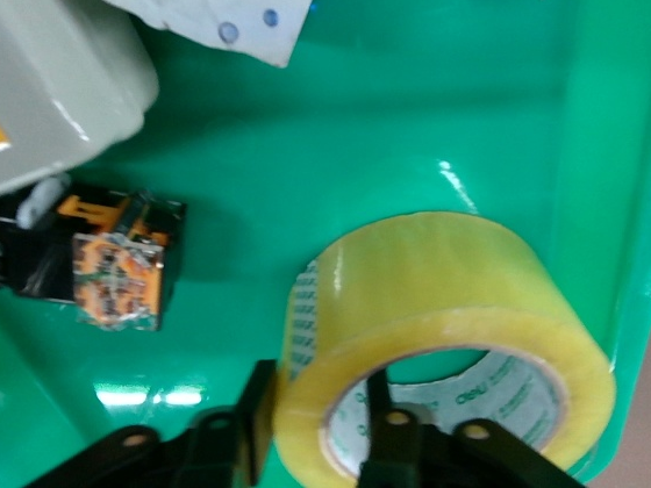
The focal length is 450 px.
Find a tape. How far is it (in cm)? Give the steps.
Location: (421, 284)
Endpoints: (283, 359), (586, 332)
Size in the image = √((586 − 283)² + (359 − 332)²) = 304 px
Actual size ≈ 9.0 cm
Depth = focal length × actual size ÷ size in the image = 450 × 9.0 ÷ 304 = 13.3 cm
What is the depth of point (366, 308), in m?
0.127
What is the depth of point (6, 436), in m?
0.172
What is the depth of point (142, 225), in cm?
13.3
